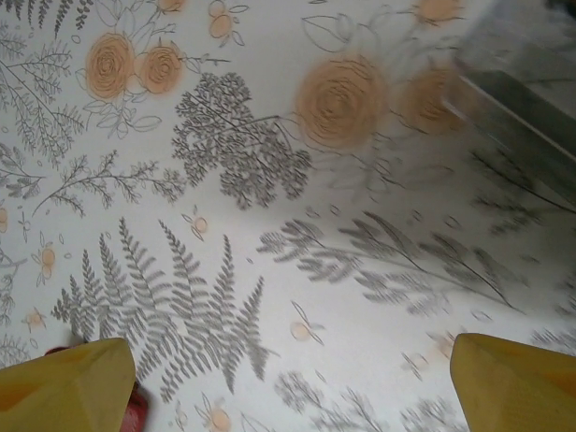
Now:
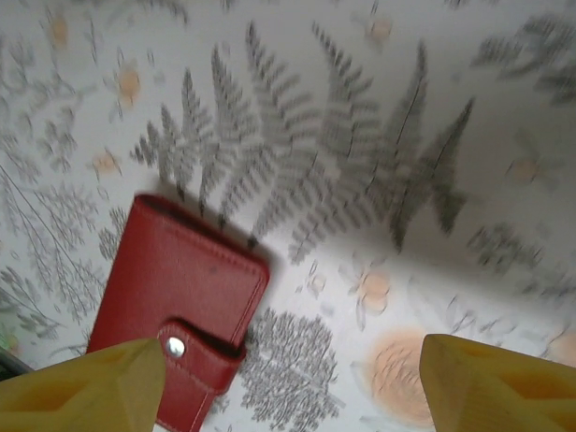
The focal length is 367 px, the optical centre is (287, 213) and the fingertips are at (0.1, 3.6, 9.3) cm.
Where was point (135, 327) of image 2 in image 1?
out of view
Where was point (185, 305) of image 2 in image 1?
out of view
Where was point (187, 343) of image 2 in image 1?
out of view
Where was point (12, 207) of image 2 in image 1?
out of view
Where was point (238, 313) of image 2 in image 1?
out of view
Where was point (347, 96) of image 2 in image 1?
[185, 273]
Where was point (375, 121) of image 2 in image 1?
[205, 291]
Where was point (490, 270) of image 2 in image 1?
[293, 408]
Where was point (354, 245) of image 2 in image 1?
[202, 387]
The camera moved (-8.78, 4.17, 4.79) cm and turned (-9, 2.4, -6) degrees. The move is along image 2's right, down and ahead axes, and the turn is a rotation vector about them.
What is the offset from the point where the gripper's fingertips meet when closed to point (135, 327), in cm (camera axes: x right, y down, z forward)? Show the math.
In image 1: out of view, so can't triangulate
Depth by eye ~ 17.8 cm
Right of the camera = (x - centre x) * depth / focal length = (135 - 287) * 17.8 / 367 = -7.4 cm
Down from the camera = (y - centre y) * depth / focal length = (327 - 213) * 17.8 / 367 = 5.5 cm
Offset = (right, down, depth) - fingertips = (-7.4, 5.5, 17.8) - (0.1, 3.6, 9.3) = (-7.5, 1.9, 8.5) cm
Between the fingers? no
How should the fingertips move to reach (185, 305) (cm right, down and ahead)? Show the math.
In image 1: out of view, so can't triangulate
Depth by eye ~ 16.7 cm
Right of the camera = (x - centre x) * depth / focal length = (185 - 287) * 16.7 / 367 = -4.6 cm
Down from the camera = (y - centre y) * depth / focal length = (305 - 213) * 16.7 / 367 = 4.2 cm
Offset = (right, down, depth) - fingertips = (-4.6, 4.2, 16.7) - (0.1, 3.6, 9.3) = (-4.7, 0.6, 7.4) cm
Between the fingers? no
